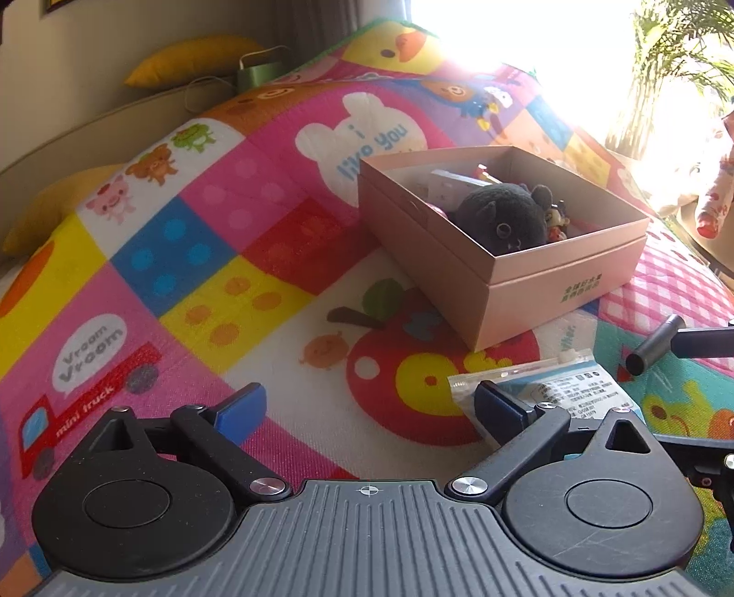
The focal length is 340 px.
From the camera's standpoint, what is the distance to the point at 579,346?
7.99 inches

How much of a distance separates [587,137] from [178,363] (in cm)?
72.9

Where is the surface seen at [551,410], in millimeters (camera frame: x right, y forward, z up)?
(56, 91, -33)

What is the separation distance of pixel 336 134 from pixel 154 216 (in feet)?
0.70

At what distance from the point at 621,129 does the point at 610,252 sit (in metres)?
1.64

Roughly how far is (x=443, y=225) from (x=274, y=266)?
0.517 feet

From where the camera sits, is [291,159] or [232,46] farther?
[232,46]

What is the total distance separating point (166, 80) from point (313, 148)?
712 millimetres

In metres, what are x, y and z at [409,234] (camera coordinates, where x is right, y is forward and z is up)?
(0.030, 0.246, 0.050)

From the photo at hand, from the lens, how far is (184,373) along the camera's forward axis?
202 millimetres

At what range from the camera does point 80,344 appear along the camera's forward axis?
221 millimetres

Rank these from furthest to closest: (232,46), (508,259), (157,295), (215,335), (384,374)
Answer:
(232,46) > (157,295) > (215,335) > (384,374) > (508,259)

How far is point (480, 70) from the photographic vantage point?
1.692ft

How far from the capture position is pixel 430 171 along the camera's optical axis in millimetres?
329

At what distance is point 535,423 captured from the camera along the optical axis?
0.08 m

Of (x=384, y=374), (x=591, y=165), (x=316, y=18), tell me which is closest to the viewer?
(x=384, y=374)

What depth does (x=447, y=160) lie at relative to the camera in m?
0.33

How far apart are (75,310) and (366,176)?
1.002 ft

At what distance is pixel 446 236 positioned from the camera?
0.654 ft

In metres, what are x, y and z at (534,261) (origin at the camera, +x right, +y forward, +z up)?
(0.092, 0.175, 0.023)

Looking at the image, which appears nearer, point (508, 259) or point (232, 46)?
point (508, 259)

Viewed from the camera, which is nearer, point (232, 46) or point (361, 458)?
point (361, 458)

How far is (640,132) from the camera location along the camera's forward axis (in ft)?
3.54
